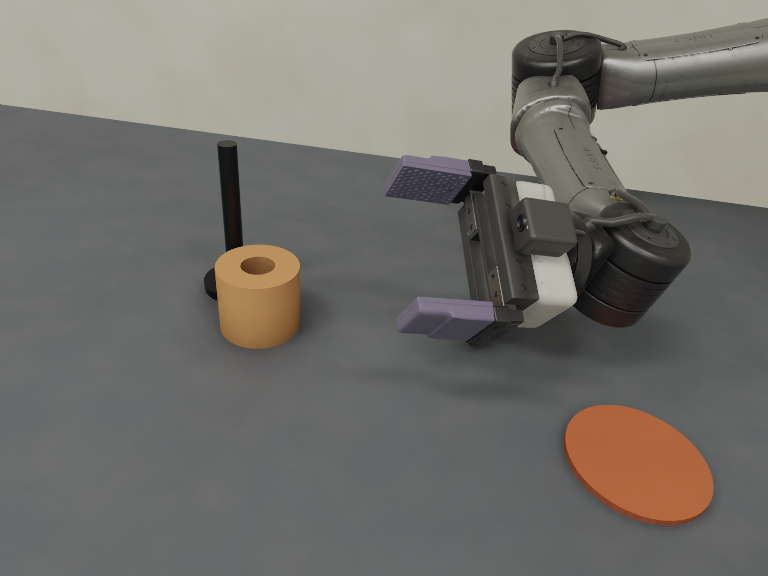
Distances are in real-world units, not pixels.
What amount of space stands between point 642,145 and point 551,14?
0.70m

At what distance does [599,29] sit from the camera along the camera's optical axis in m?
2.23

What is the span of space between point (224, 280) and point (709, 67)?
56.6cm

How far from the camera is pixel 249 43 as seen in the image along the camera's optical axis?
2.44 metres

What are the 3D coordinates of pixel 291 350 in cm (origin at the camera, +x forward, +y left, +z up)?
(46.2, 7.7, -5.2)

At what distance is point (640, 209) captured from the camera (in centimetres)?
41.2

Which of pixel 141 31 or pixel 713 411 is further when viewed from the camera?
pixel 141 31

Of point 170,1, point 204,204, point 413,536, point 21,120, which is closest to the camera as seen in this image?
point 413,536

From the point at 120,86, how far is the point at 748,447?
9.467ft

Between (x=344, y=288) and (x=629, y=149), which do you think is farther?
(x=629, y=149)

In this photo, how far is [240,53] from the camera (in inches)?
97.14

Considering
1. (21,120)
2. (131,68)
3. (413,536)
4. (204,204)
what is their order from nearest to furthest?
1. (413,536)
2. (204,204)
3. (21,120)
4. (131,68)

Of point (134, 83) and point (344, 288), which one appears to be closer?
point (344, 288)

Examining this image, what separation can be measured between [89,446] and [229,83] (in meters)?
2.47

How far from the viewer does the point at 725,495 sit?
1.244 feet

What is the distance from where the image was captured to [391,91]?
2.47m

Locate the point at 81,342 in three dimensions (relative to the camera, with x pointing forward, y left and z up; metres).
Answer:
(0.448, 0.244, -0.044)

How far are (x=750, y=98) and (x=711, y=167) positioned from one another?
30.7 cm

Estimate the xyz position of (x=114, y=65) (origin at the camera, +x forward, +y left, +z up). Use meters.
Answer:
(2.574, 1.248, 1.031)

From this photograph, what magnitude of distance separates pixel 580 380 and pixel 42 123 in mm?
839

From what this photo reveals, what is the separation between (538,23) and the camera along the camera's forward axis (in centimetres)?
224.5

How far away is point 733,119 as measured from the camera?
2.34 metres

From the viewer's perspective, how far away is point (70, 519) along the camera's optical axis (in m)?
0.32
